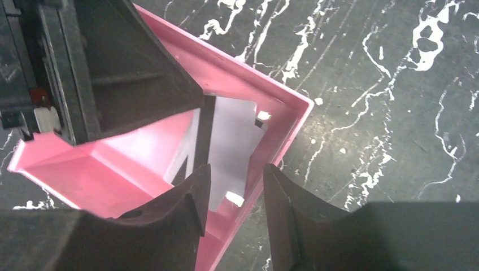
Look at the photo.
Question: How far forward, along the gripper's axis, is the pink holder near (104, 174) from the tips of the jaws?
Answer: 3.7 centimeters

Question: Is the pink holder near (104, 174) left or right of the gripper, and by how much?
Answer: 12.1 centimeters left

